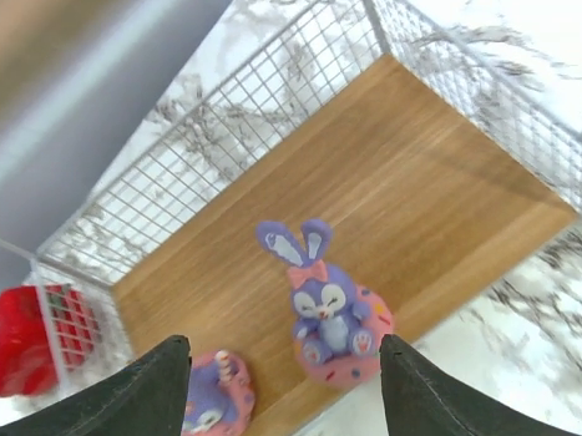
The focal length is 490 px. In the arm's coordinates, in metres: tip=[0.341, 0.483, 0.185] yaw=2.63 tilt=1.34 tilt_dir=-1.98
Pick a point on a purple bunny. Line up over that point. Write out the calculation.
Purple bunny: pixel (332, 313)
Where the gripper would land: (410, 425)
Error right in the image ≈ -0.025 m
Error up in the image ≈ 0.055 m
Image right, in the arm's axes = (cos(yaw), sin(yaw)) = (cos(2.63), sin(2.63)) = (-0.872, 0.490)
Image up, in the arm's axes = (-sin(yaw), cos(yaw)) = (-0.490, -0.872)
Move = error right × image right + error up × image up = -0.025 × (-0.872, 0.490) + 0.055 × (-0.490, -0.872) = (-0.005, -0.060) m
New position = tip + move = (0.341, 0.483) + (-0.005, -0.060) = (0.336, 0.423) m
Length of the move = √((-0.005)² + (-0.060)²) = 0.060 m
Lined up before the move (within 0.02 m)? 0.060 ≥ 0.02, so no
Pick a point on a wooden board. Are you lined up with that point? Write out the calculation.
Wooden board: pixel (431, 212)
Where the gripper would land: (410, 425)
Error right in the image ≈ 0.032 m
Error up in the image ≈ 0.125 m
Image right, in the arm's axes = (cos(yaw), sin(yaw)) = (cos(2.63), sin(2.63)) = (-0.872, 0.490)
Image up, in the arm's axes = (-sin(yaw), cos(yaw)) = (-0.490, -0.872)
Move = error right × image right + error up × image up = 0.032 × (-0.872, 0.490) + 0.125 × (-0.490, -0.872) = (-0.089, -0.093) m
New position = tip + move = (0.341, 0.483) + (-0.089, -0.093) = (0.252, 0.390) m
Length of the move = √((-0.089)² + (-0.093)²) = 0.129 m
Lined up (within 0.02 m)? 0.129 ≥ 0.02, so no
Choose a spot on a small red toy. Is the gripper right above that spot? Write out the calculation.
Small red toy: pixel (19, 361)
Where the gripper would land: (410, 425)
Error right in the image ≈ -0.277 m
Error up in the image ≈ 0.060 m
Image right, in the arm's axes = (cos(yaw), sin(yaw)) = (cos(2.63), sin(2.63)) = (-0.872, 0.490)
Image up, in the arm's axes = (-sin(yaw), cos(yaw)) = (-0.490, -0.872)
Move = error right × image right + error up × image up = -0.277 × (-0.872, 0.490) + 0.060 × (-0.490, -0.872) = (0.212, -0.188) m
New position = tip + move = (0.341, 0.483) + (0.212, -0.188) = (0.553, 0.295) m
Length of the move = √(0.212² + (-0.188)²) = 0.283 m
Lined up (within 0.02 m)? 0.283 ≥ 0.02, so no
